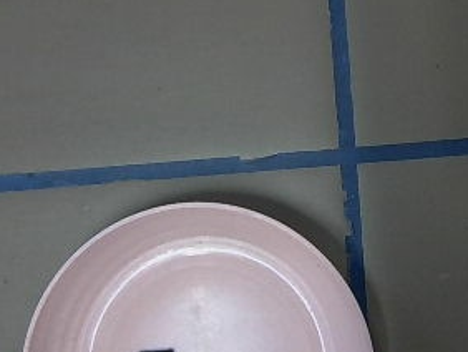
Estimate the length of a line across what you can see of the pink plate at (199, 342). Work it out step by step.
True size ≈ 19.9 cm
Edge pixels: (25, 342), (370, 342)
Size in the image = 370 - 25 = 345 px
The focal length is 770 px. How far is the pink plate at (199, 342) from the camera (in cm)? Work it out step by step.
Depth = focal length × true size / size in the image = 770 × 19.9 / 345 = 44.4 cm
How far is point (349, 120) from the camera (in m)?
0.463
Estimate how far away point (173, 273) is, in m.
0.461
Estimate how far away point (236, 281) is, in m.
0.460
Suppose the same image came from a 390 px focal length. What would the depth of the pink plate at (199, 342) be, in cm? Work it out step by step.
Depth = focal length × true size / size in the image = 390 × 19.9 / 345 = 22.5 cm
